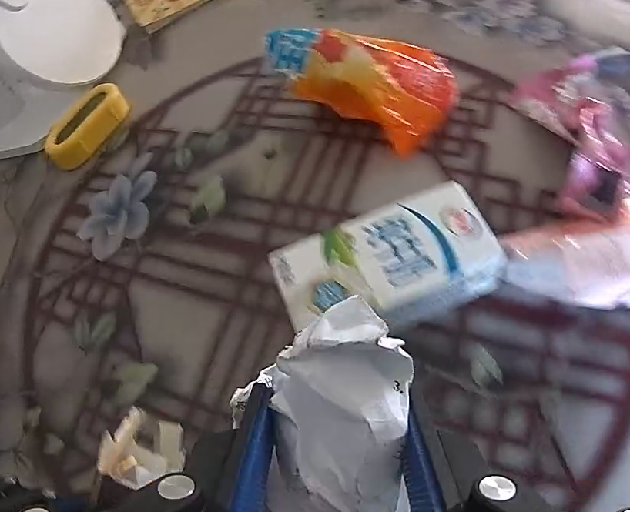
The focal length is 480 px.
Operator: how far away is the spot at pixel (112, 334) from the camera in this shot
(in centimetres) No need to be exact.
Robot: I'd estimate 29cm.
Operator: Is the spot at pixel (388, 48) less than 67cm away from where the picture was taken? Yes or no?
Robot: Yes
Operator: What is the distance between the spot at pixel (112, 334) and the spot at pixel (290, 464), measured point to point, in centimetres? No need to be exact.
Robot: About 23cm, straight-line.
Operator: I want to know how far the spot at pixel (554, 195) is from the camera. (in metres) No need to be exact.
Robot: I'd estimate 0.27m.
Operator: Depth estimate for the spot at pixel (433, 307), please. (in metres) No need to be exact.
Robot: 0.24m from the camera.
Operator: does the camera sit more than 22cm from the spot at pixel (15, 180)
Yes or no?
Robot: Yes
